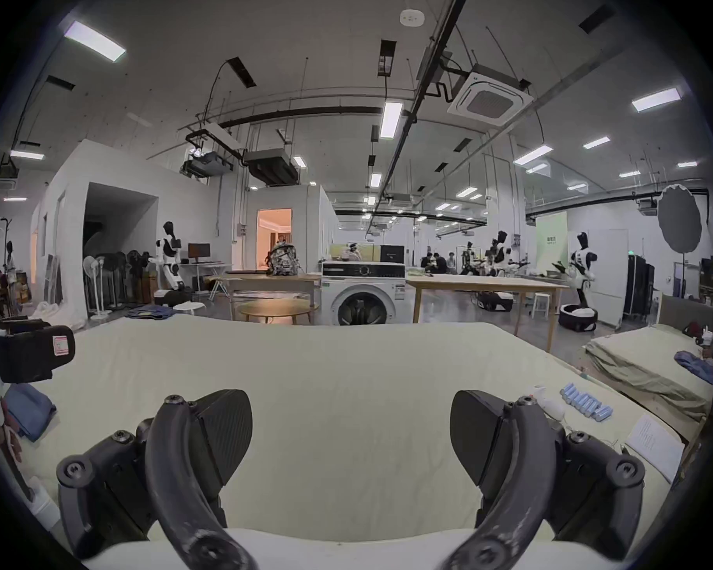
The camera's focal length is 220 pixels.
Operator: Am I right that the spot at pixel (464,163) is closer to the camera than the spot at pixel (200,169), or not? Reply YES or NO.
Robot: NO
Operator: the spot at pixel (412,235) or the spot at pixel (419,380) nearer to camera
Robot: the spot at pixel (419,380)
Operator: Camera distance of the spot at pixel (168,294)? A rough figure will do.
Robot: 2.8 m
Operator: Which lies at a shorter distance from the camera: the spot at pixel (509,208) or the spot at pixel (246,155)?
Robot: the spot at pixel (246,155)
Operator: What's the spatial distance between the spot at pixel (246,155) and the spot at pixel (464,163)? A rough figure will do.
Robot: 6.6 m
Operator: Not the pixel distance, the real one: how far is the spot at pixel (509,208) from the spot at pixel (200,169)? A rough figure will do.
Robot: 8.9 m
